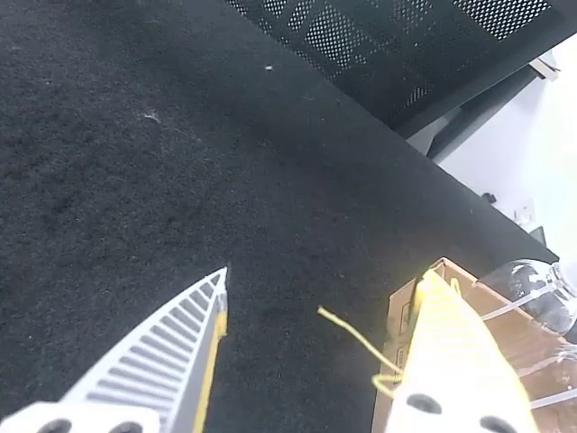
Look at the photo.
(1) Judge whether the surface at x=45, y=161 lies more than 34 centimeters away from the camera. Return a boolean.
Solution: false
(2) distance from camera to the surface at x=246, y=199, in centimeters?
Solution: around 27.0 centimeters
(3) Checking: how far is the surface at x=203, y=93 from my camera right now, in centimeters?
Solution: around 31.2 centimeters
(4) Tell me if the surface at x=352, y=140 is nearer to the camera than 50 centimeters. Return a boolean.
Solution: true
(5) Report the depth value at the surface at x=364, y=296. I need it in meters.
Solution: around 0.269 meters
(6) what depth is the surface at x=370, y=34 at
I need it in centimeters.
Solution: around 46.6 centimeters
